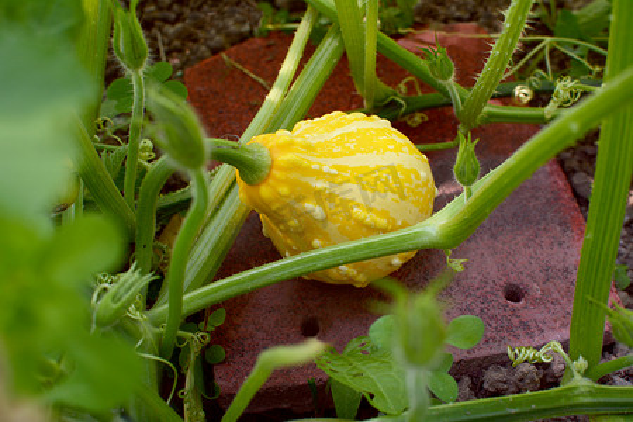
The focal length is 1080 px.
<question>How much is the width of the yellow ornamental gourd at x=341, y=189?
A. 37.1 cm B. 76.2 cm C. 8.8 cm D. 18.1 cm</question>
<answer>C</answer>
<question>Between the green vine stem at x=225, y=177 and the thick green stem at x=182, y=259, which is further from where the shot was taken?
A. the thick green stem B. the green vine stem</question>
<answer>B</answer>
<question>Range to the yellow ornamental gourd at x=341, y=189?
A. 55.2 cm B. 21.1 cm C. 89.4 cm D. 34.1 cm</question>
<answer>A</answer>
